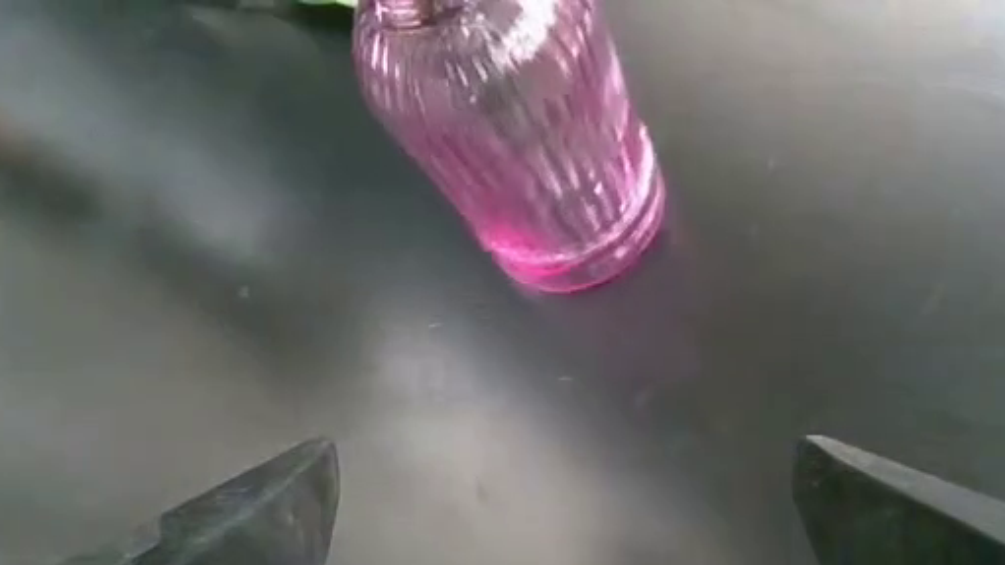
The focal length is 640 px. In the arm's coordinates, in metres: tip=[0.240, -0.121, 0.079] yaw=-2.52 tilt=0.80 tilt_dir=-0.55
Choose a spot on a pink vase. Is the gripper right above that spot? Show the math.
Pink vase: pixel (492, 79)
Going straight down, the gripper lands at: (669, 520)
Error right in the picture: about -0.017 m
Error up in the picture: about 0.088 m
Picture right, in the arm's axes = (cos(yaw), sin(yaw)) = (cos(-2.52), sin(-2.52)) = (-0.813, -0.582)
Picture up, in the arm's axes = (-sin(yaw), cos(yaw)) = (0.582, -0.813)
Move = error right * picture right + error up * picture up = -0.017 * (-0.813, -0.582) + 0.088 * (0.582, -0.813) = (0.065, -0.062) m
Target = tip + move = (0.240, -0.121) + (0.065, -0.062) = (0.305, -0.183) m
Length of the move = sqrt(0.065^2 + (-0.062)^2) = 0.090 m
Lined up (within 0.02 m)? 0.090 >= 0.02, so no
